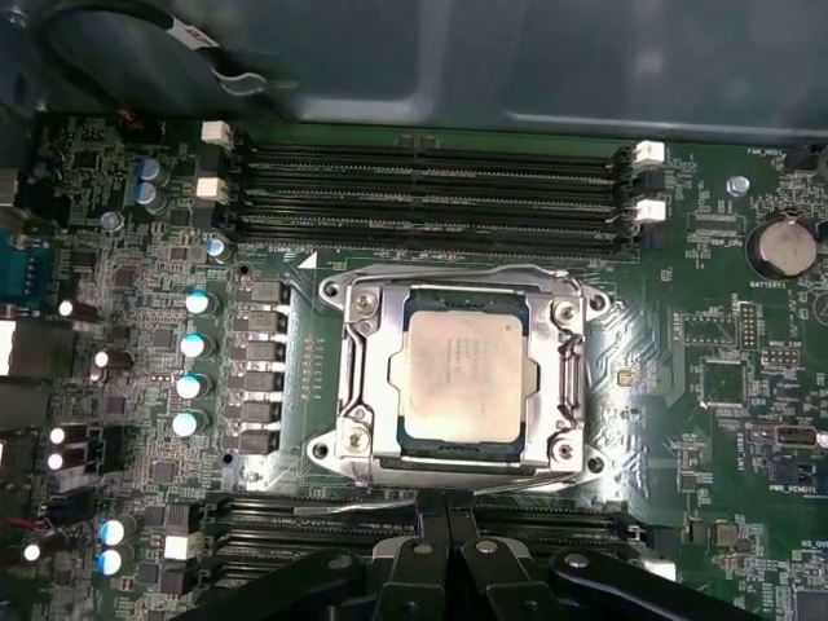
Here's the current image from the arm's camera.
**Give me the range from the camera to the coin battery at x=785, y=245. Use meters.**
roughly 0.179 m

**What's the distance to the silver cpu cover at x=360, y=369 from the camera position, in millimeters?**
roughly 175 mm

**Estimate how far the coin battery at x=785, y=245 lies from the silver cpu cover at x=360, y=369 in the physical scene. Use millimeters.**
roughly 155 mm

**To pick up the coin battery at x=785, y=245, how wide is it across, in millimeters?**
roughly 25 mm

